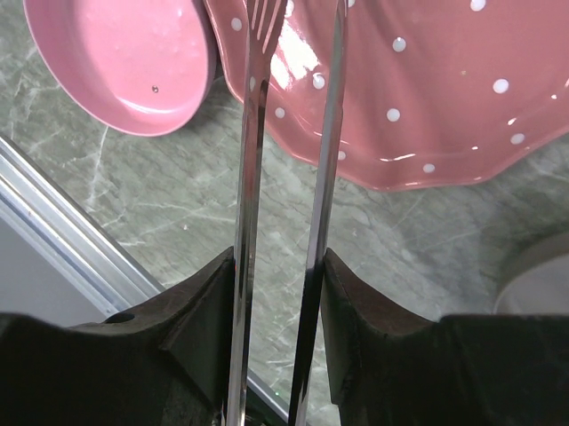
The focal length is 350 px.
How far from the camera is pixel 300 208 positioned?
0.778 ft

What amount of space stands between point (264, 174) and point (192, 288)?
147 mm

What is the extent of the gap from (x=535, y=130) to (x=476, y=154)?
0.026 meters

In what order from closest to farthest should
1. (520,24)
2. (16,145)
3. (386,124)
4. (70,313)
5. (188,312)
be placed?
1. (188,312)
2. (520,24)
3. (386,124)
4. (16,145)
5. (70,313)

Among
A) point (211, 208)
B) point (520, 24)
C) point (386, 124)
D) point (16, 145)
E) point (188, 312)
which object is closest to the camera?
point (188, 312)

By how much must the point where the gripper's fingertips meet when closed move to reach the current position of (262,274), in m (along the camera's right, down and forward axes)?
(-0.017, 0.031, 0.124)

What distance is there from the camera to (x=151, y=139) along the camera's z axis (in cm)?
25.5

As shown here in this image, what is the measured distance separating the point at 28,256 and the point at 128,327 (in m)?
0.395

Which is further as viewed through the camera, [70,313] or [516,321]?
[70,313]

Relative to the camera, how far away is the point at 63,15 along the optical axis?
20.9 centimetres

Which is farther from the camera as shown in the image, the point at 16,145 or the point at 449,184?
the point at 16,145

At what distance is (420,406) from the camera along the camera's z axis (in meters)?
0.041

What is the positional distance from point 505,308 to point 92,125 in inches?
12.17

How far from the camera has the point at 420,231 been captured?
0.216 metres

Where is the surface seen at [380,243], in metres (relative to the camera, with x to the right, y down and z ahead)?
(0.059, 0.021, 0.228)

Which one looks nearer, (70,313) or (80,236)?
(80,236)

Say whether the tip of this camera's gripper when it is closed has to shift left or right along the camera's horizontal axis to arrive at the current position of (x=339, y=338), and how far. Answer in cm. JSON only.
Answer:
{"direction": "right", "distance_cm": 1.7}

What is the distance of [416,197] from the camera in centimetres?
20.8

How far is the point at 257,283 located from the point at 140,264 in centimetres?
11.7

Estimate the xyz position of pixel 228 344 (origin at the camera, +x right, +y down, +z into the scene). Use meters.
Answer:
(-0.022, 0.047, 0.121)

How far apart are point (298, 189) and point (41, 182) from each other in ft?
0.811

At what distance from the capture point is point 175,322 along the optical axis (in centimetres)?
7.3

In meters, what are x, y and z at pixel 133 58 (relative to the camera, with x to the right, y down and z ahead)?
(-0.101, -0.099, 0.223)

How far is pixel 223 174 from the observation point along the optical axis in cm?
24.7

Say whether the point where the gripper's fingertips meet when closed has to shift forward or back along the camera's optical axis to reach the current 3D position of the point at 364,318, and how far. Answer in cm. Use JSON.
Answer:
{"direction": "back", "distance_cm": 7.5}

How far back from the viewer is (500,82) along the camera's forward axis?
0.532ft

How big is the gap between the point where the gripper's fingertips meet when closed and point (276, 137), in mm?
76
